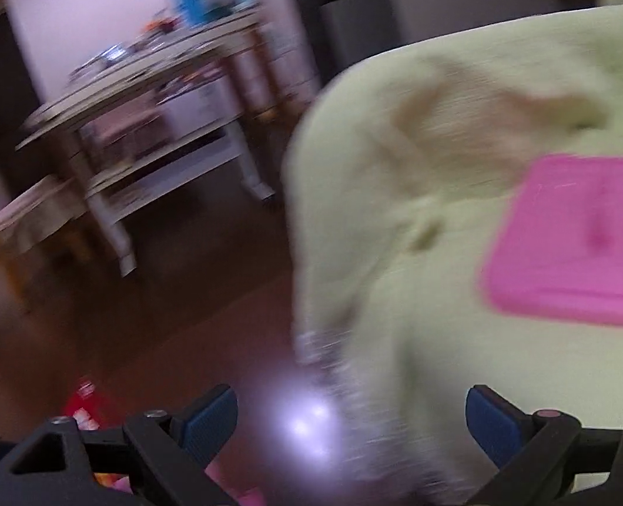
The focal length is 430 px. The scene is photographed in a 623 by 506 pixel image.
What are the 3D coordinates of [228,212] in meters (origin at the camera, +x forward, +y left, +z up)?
(1.755, 0.338, 0.166)

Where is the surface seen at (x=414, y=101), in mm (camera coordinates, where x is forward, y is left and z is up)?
(336, -81, 125)

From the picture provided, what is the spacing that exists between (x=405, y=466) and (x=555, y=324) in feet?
0.603

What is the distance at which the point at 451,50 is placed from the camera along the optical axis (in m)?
0.328

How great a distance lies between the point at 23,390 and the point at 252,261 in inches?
35.54

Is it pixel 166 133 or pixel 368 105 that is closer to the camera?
pixel 368 105

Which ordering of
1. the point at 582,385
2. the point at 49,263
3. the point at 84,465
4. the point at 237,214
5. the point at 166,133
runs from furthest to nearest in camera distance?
the point at 166,133, the point at 49,263, the point at 237,214, the point at 582,385, the point at 84,465

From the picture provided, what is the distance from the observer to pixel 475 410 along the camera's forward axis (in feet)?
0.368

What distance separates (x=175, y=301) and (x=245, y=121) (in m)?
1.440

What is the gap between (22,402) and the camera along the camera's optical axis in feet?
3.691

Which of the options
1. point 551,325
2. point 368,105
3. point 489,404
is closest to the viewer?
point 489,404

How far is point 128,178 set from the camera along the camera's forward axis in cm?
171.9

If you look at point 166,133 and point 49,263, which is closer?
point 49,263

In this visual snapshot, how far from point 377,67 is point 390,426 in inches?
11.24

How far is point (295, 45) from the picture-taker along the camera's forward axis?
1774 millimetres

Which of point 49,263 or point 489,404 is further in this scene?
point 49,263

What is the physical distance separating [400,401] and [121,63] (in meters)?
1.591

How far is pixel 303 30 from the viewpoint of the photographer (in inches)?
63.69

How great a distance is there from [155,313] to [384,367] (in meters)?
1.099

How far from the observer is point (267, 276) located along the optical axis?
124.3 centimetres

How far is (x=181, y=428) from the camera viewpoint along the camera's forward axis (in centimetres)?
9.6

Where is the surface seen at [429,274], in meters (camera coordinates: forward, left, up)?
(0.340, -0.094, -0.017)

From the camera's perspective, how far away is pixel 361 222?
357mm
